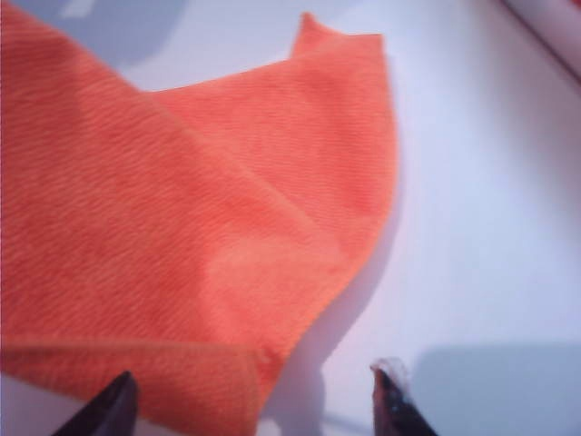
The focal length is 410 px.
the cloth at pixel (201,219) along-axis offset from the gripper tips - 78 mm.
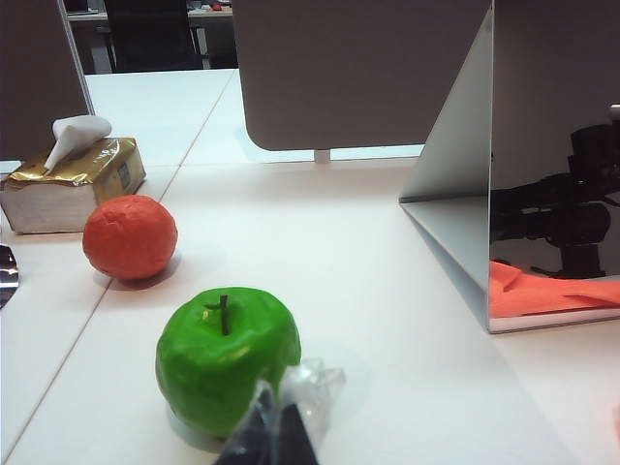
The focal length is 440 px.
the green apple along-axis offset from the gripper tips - 95 mm.
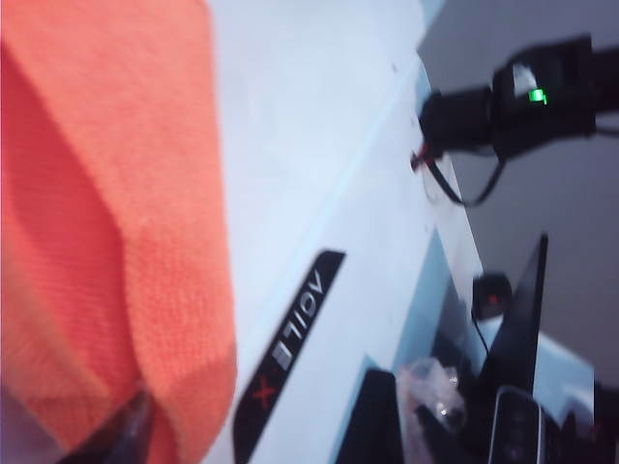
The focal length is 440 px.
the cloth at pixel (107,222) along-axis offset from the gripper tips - 41 mm.
